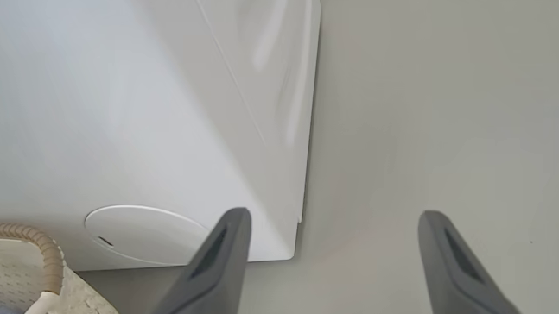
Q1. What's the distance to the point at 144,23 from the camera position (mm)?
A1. 197 mm.

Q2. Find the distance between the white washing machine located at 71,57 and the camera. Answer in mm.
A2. 216 mm.

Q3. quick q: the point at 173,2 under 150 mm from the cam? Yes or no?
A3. No.

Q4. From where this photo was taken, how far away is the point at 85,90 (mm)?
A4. 233 mm.

